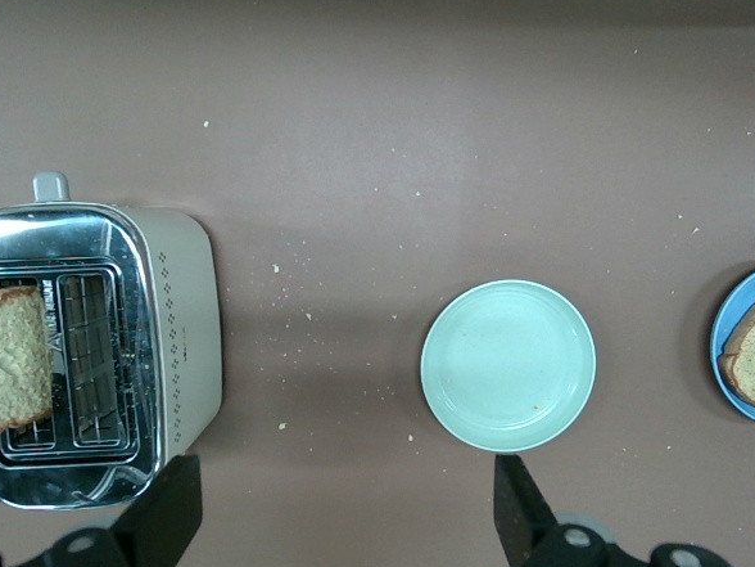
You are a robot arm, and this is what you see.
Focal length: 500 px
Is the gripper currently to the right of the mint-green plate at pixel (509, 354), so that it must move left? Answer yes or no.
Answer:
No
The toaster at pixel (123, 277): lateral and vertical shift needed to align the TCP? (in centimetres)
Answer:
Move 18.9 centimeters left and 4.2 centimeters up to align with the toaster at pixel (123, 277).
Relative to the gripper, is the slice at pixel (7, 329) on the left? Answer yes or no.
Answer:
Yes
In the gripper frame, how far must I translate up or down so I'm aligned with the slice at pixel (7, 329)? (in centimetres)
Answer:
Offset is 0.4 centimeters up.
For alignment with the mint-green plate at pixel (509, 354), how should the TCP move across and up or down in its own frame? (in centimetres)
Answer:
The sideways and vertical offset from the gripper's axis to the mint-green plate at pixel (509, 354) is 15.8 centimeters right and 6.3 centimeters down.
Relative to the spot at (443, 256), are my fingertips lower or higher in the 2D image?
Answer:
In the 2D image, the fingertips appear lower than the spot at (443, 256).
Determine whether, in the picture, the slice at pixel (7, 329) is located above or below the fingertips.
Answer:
The slice at pixel (7, 329) appears above the fingertips in the picture.
